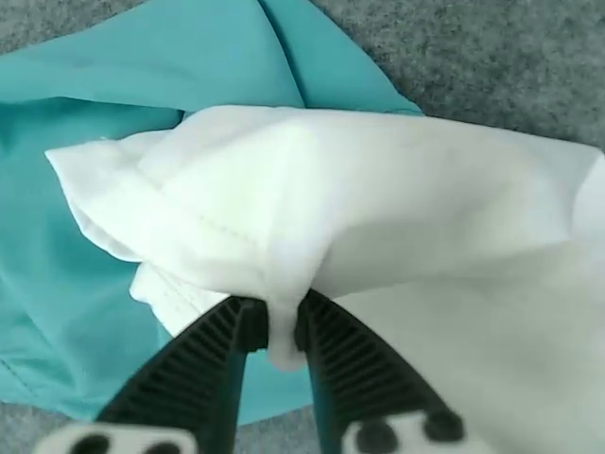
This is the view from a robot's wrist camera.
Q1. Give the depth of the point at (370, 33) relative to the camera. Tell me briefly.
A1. Somewhere near 193 mm.

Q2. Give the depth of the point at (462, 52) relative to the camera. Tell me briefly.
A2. Somewhere near 188 mm.

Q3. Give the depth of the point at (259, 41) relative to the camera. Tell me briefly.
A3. Somewhere near 155 mm.

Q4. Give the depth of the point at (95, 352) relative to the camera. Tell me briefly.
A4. Somewhere near 180 mm.

